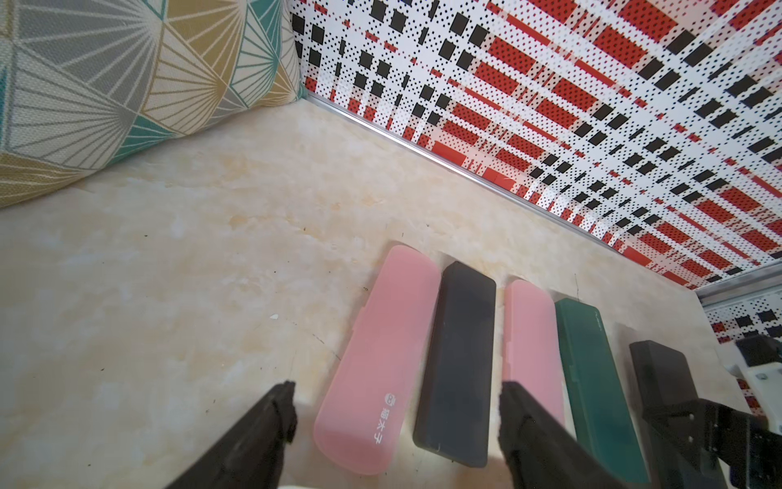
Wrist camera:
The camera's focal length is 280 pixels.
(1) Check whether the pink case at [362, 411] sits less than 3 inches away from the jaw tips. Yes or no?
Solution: No.
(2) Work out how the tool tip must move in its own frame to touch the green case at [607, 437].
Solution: 9.6 inches right; 9.6 inches down; 4.9 inches forward.
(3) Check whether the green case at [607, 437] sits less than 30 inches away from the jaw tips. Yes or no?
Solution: Yes.
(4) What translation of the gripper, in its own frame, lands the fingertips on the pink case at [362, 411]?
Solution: 1.2 inches left; 6.2 inches down; 3.9 inches forward.
